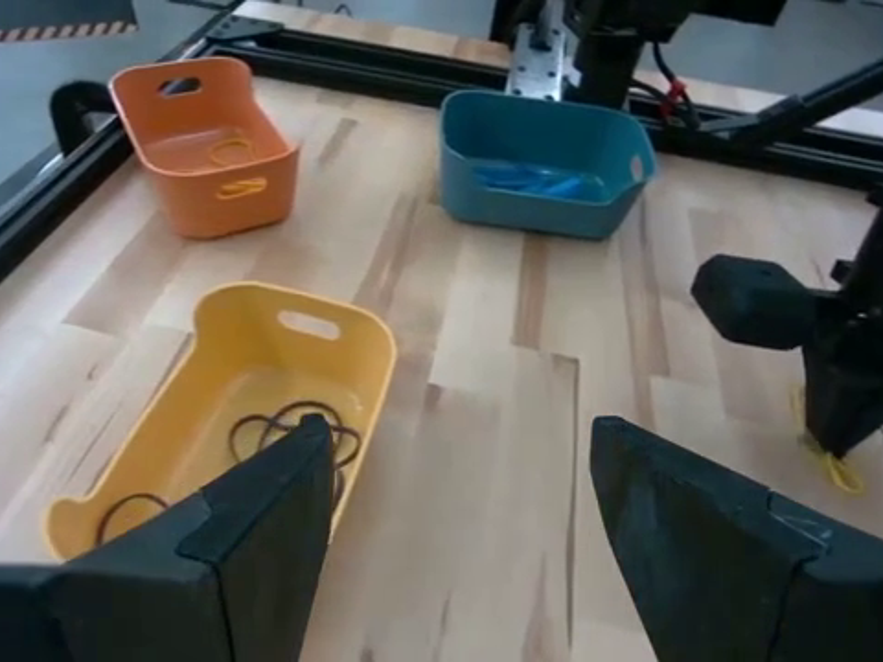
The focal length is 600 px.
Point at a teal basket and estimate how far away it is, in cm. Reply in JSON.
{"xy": [547, 166], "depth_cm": 49.3}
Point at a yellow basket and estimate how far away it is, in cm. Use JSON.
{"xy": [289, 346], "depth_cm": 32.1}
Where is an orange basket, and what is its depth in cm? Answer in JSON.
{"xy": [208, 190], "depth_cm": 37.1}
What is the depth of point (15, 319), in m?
0.347
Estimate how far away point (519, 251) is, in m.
0.432
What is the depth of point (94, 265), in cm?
38.2
